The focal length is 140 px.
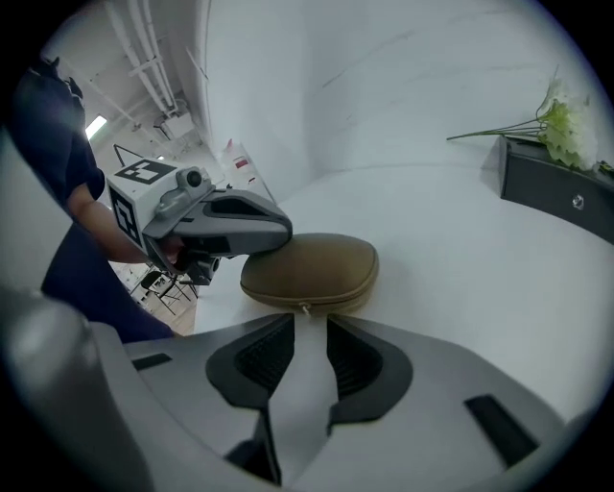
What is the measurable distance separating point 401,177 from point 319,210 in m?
0.214

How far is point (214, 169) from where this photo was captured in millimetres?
3945

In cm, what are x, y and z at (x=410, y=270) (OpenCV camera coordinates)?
(10.6, 2.7, 13.5)

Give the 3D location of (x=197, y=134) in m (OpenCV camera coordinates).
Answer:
(-3.377, -3.305, 3.035)

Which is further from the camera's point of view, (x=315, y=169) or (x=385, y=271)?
(x=315, y=169)

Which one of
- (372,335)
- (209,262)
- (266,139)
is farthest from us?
(266,139)

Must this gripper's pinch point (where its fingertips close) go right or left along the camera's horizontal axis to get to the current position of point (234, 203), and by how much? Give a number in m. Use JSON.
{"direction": "left", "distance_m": 0.076}

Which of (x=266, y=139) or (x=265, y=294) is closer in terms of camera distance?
(x=265, y=294)

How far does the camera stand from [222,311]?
205 millimetres

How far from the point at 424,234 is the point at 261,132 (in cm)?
109.3

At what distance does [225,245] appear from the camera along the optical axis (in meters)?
0.114

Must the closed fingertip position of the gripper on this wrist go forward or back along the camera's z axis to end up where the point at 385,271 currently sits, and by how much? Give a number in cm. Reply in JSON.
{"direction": "forward", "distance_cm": 4.3}

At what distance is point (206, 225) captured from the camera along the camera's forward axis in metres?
0.107

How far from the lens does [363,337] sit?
69 millimetres

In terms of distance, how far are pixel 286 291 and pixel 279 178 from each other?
114.1 cm

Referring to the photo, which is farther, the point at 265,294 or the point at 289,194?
the point at 289,194

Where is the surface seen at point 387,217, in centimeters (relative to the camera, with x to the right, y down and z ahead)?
(12.3, -4.4, 21.5)

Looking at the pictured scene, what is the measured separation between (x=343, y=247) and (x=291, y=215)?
30.9 centimetres

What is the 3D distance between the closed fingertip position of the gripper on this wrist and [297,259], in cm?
4.3

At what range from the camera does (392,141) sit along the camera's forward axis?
1.028ft

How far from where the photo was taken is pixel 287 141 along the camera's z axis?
680 millimetres

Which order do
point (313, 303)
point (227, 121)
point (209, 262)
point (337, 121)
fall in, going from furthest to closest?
point (227, 121) > point (337, 121) > point (209, 262) > point (313, 303)

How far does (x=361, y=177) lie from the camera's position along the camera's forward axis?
0.403 m

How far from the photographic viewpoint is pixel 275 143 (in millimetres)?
778

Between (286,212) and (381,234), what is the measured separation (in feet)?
1.034

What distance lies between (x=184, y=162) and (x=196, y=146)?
0.662 m

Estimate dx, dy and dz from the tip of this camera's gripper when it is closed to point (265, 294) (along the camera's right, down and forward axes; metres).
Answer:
(-0.033, -0.009, 0.015)
